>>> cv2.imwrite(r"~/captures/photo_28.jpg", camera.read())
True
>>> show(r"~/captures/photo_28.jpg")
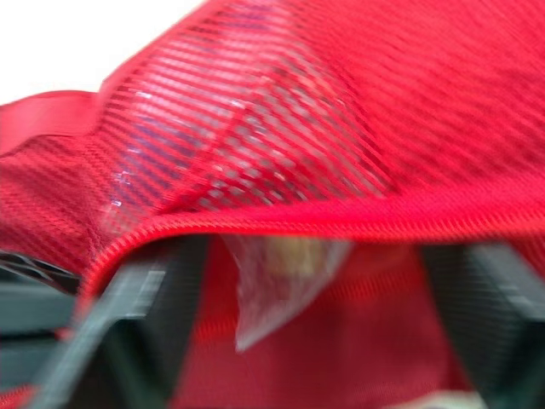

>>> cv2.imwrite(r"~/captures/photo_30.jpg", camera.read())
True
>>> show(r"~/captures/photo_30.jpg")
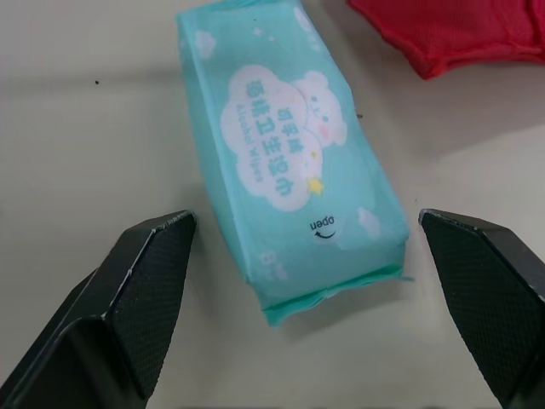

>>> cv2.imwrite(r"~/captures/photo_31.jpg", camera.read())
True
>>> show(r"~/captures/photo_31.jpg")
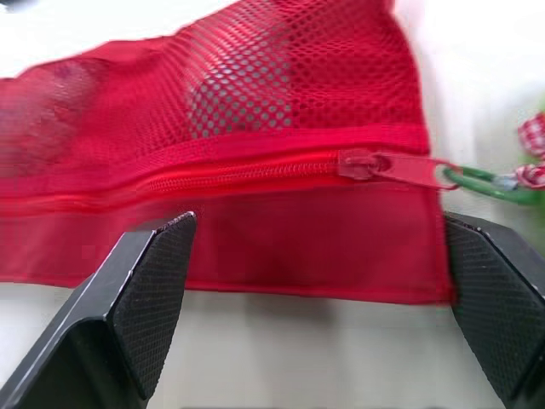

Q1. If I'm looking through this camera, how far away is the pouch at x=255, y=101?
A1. Around 10.7 centimetres.

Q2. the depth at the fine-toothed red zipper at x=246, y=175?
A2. Estimated at 10.1 centimetres.

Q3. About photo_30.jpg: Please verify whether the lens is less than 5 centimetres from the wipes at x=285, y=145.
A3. No

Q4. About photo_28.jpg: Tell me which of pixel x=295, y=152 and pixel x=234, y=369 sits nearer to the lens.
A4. Closer: pixel x=295, y=152

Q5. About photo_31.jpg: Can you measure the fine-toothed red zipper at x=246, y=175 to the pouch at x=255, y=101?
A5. The distance is about 2.5 centimetres.

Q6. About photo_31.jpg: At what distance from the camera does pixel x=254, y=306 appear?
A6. 10.3 centimetres or so.

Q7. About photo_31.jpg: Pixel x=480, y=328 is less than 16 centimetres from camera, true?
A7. Yes

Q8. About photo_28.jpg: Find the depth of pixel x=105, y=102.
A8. Roughly 13.1 centimetres.

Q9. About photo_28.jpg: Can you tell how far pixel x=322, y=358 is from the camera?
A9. Approximately 11.8 centimetres.

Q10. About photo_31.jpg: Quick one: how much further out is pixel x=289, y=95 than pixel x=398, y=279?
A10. by 2.0 centimetres

